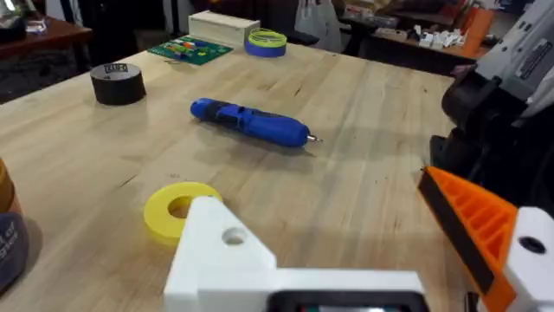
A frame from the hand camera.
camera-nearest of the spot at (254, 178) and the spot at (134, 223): spot at (134, 223)
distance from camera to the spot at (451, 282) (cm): 33.3
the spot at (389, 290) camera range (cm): 9.7
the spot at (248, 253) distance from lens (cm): 12.3
